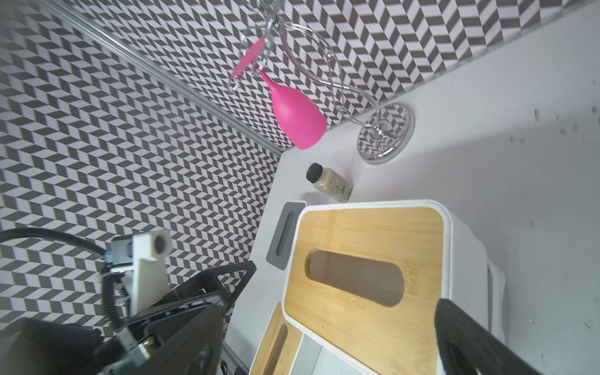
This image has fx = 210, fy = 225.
The surface at <230, 180> — depth? Give it in mm.
834 mm
Which object, the surface at <442, 192> or the surface at <557, 324>, has more distance to the camera?
The surface at <442, 192>
From the camera, how far is the surface at <425, 332>? Give it in mm.
132 mm
Need the closer of the surface at <473, 202> and the surface at <117, 87> to the camera.
The surface at <473, 202>
Distance of the surface at <72, 146> from the lens? Give it in mm.
554 mm
